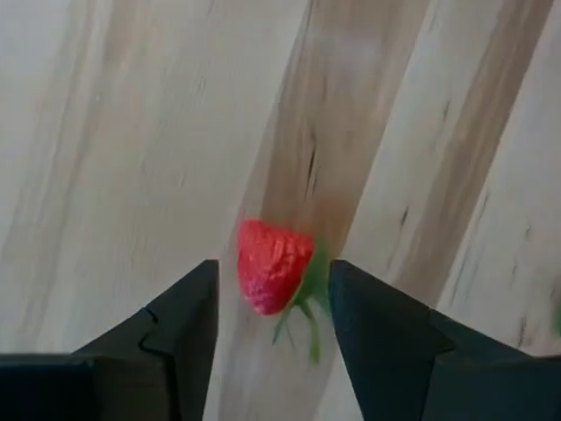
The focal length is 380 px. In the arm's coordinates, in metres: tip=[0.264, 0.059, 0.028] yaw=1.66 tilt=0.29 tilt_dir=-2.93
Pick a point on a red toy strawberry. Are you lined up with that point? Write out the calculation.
Red toy strawberry: at (282, 264)
Going straight down, the gripper lands at: (278, 262)
Error right in the picture ≈ 0.001 m
Error up in the picture ≈ -0.001 m
Picture right, in the arm's axes = (cos(yaw), sin(yaw)) = (cos(1.66), sin(1.66)) = (-0.089, 0.996)
Picture up, in the arm's axes = (-sin(yaw), cos(yaw)) = (-0.996, -0.089)
Move = error right * picture right + error up * picture up = 0.001 * (-0.089, 0.996) + (-0.001) * (-0.996, -0.089) = (0.001, 0.001) m
New position = tip + move = (0.264, 0.059) + (0.001, 0.001) = (0.265, 0.060) m
Distance to move = sqrt(0.001^2 + 0.001^2) = 0.001 m
Lined up (within 0.02 m)? 0.001 < 0.02, so yes
